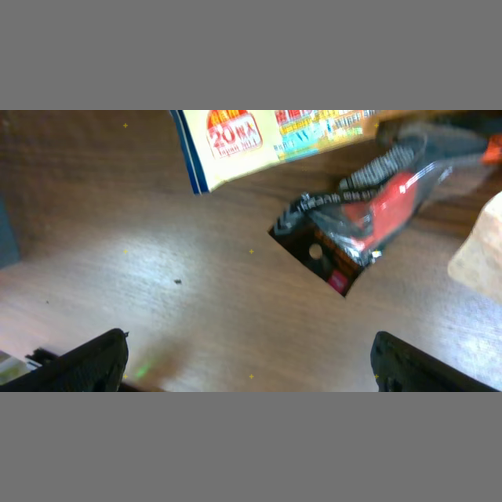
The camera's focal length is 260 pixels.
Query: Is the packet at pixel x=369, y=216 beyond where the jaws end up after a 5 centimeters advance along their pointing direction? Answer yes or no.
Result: Yes
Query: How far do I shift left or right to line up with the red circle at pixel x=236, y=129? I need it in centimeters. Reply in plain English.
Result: About 1 centimeter to the left.
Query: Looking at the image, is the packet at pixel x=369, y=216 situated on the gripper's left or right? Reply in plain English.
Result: Should be right.
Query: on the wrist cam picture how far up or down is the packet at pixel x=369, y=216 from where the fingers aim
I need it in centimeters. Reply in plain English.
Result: I'd say 3 centimeters up.
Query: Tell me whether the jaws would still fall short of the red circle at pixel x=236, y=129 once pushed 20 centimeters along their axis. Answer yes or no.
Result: No
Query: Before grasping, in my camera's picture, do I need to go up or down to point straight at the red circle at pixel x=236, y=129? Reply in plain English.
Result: Up, in the camera frame.
